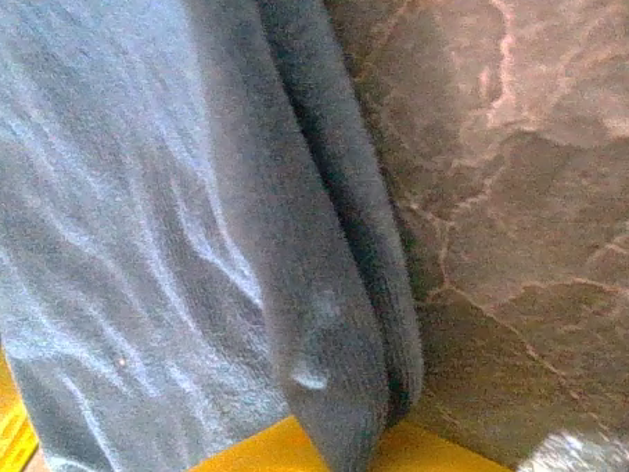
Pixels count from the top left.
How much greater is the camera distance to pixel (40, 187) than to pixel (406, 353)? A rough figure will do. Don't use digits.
Fifty-one millimetres
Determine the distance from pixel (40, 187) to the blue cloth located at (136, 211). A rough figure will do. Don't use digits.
Thirty-five millimetres
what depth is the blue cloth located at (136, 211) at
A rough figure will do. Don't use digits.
Ninety-nine millimetres
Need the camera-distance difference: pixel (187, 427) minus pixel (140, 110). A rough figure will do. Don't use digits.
Forty-three millimetres
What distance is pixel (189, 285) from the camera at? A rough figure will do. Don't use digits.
Ninety-eight millimetres
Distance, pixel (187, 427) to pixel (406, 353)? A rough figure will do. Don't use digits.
Seventy-six millimetres
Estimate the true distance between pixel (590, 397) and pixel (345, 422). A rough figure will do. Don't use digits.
Thirty millimetres
